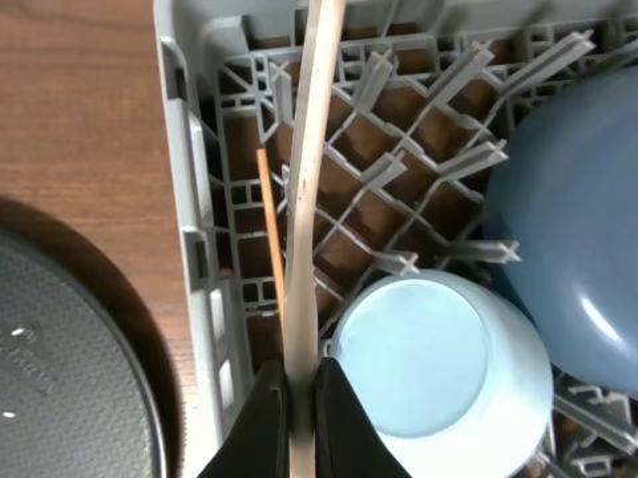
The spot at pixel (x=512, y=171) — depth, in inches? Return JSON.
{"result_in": 9.8}
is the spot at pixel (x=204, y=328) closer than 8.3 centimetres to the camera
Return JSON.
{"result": false}
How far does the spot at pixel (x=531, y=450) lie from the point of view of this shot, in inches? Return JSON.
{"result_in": 8.2}
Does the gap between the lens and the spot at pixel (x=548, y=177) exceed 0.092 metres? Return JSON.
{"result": true}
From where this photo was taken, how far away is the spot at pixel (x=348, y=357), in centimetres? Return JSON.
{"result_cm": 23.5}
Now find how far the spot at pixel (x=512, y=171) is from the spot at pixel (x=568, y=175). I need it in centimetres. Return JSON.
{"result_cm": 3.1}
